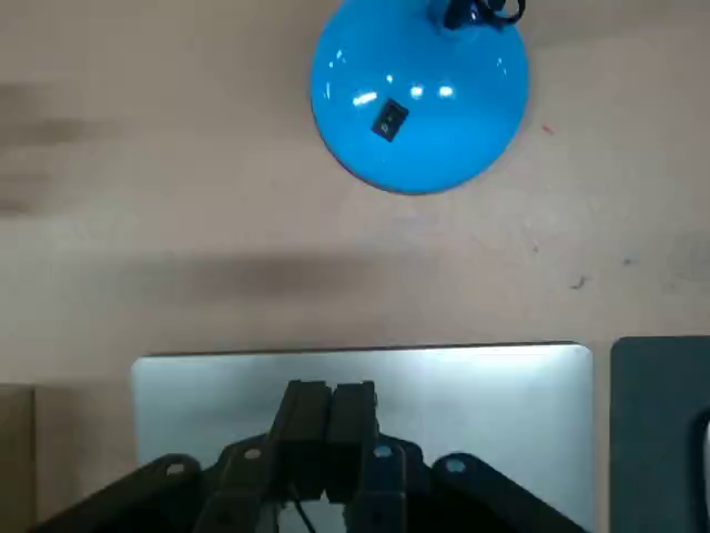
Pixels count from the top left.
The distance from the camera to the black rocker switch at (387, 120) is 0.251 metres.
Looking through the camera, the spot at pixel (609, 273) is about 0.281 metres away.
The direct distance between the black rocker switch at (387, 120) and the spot at pixel (191, 478) works out to 0.213 metres.
The spot at pixel (232, 97) has a depth from the camera of 0.286 metres.
Measured from the camera, the spot at pixel (668, 271) is 0.280 metres away.
The photo places the spot at pixel (191, 478) at a depth of 0.095 metres.
